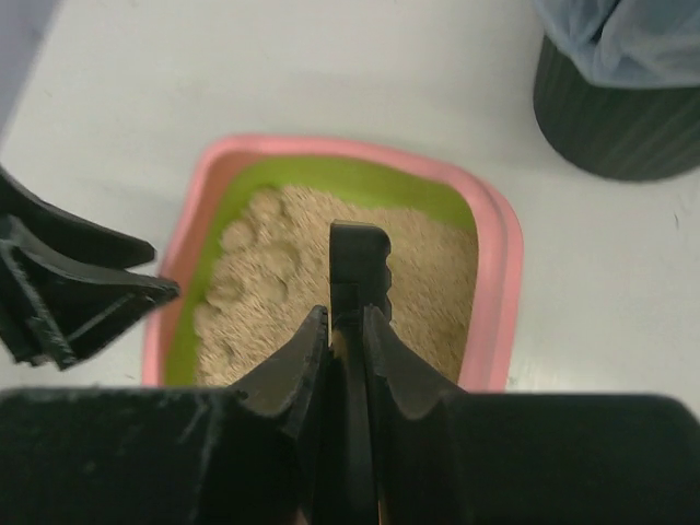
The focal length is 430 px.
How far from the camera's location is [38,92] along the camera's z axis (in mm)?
581

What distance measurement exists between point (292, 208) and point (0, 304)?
26.1cm

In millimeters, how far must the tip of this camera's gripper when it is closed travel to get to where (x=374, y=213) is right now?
291

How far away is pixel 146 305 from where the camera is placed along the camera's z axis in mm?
286

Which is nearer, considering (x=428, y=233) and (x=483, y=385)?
(x=483, y=385)

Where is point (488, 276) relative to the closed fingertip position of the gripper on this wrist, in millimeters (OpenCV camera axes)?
(88, -11, 120)

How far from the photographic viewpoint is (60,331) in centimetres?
24.3

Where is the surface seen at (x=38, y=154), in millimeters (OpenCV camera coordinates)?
(-415, -147, 558)

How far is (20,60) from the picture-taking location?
1.996 feet

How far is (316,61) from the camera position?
493 millimetres

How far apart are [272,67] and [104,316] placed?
0.36 meters

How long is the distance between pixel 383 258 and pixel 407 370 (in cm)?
9.6

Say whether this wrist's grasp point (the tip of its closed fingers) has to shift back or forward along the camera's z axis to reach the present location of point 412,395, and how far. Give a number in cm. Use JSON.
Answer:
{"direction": "back", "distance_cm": 7.4}

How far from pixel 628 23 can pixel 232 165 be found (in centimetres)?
28.0

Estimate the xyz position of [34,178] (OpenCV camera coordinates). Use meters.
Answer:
(-0.416, -0.114, 0.551)

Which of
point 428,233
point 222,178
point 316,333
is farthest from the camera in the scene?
point 428,233

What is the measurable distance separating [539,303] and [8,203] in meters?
0.41

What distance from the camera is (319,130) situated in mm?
473

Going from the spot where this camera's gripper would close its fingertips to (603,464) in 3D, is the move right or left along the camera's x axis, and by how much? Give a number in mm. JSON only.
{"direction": "right", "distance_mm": 19}

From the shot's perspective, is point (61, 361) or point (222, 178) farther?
point (222, 178)

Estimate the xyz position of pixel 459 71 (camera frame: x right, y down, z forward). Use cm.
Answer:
(11.6, -20.8, 45.3)

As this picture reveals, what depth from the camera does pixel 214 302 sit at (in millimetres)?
389

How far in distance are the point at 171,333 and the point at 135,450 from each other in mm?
367

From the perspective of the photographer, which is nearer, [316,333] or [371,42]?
[316,333]

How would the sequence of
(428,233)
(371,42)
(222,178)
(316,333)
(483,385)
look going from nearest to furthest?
(316,333), (483,385), (222,178), (428,233), (371,42)

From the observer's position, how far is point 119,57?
560 mm

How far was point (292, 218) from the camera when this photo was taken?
43.8 cm
